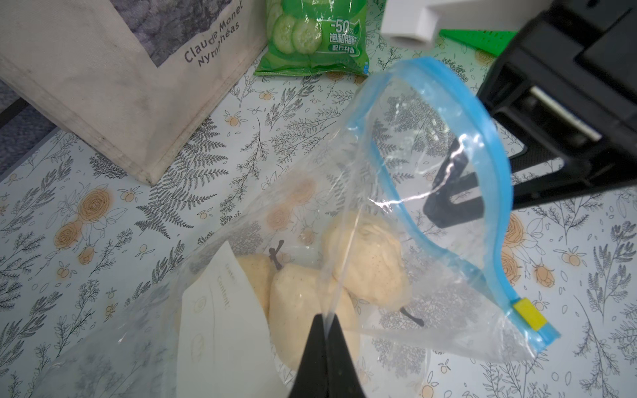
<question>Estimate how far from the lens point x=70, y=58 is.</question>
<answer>7.1 inches</answer>
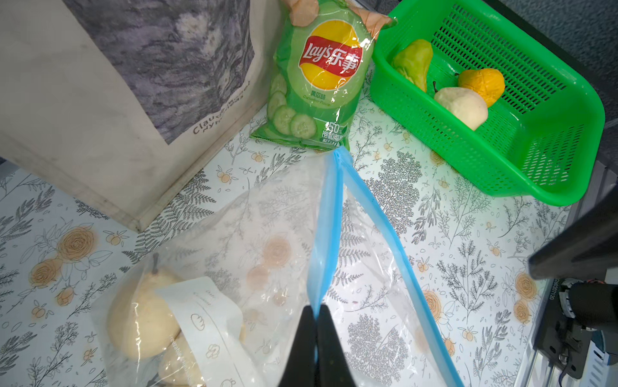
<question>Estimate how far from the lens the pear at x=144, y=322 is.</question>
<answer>8.3 inches</answer>
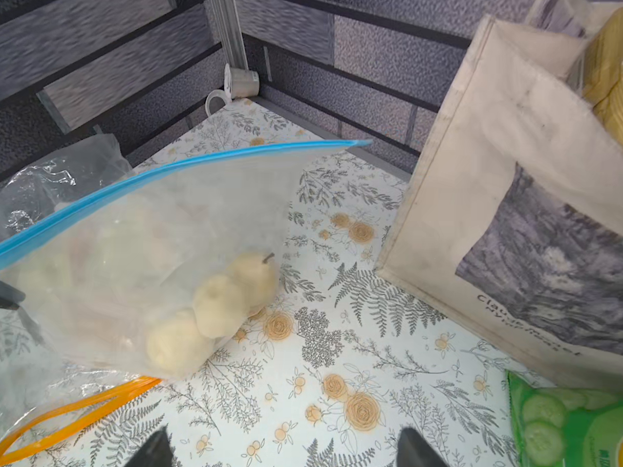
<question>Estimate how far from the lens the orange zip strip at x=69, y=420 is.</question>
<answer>15.8 inches</answer>
